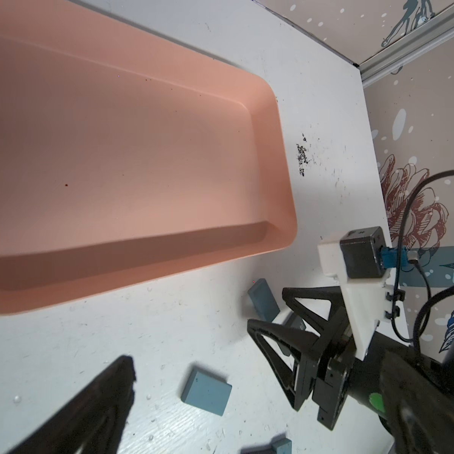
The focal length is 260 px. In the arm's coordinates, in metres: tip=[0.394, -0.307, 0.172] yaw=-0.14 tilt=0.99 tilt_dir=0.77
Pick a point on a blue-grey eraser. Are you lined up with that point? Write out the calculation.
Blue-grey eraser: at (261, 301)
Going straight down, the gripper lands at: (126, 327)
Error right in the image ≈ 0.142 m
Error up in the image ≈ 0.015 m
Image right, in the arm's axes = (cos(yaw), sin(yaw)) = (cos(-0.14), sin(-0.14)) = (0.990, -0.140)
Image up, in the arm's axes = (-sin(yaw), cos(yaw)) = (0.140, 0.990)
Move = error right × image right + error up × image up = 0.142 × (0.990, -0.140) + 0.015 × (0.140, 0.990) = (0.143, -0.005) m
Goal = tip + move = (0.394, -0.307) + (0.143, -0.005) = (0.537, -0.312) m
Distance to move = √(0.143² + (-0.005)²) = 0.143 m
Lined up (within 0.02 m)? 0.143 ≥ 0.02, so no
